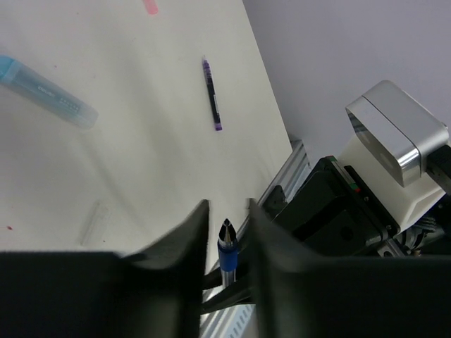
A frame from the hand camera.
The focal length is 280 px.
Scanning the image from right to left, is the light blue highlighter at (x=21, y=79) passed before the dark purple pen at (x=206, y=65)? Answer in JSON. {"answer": "no"}
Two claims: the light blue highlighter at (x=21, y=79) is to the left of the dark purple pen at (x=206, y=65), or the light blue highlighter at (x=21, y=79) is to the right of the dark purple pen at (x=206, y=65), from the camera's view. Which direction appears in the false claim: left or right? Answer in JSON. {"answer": "right"}
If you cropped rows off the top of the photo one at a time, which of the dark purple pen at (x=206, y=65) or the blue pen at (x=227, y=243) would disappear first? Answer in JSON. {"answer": "the dark purple pen"}
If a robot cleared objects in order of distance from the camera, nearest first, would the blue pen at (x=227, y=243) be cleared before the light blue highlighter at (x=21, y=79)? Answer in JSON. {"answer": "yes"}
